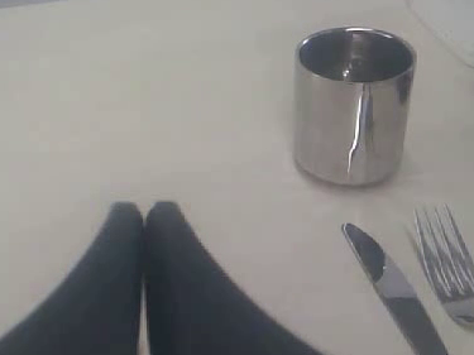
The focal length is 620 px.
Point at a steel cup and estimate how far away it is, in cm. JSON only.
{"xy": [354, 106], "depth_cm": 33.7}
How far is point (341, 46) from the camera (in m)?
0.382
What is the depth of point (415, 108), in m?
0.436
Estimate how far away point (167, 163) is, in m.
0.413
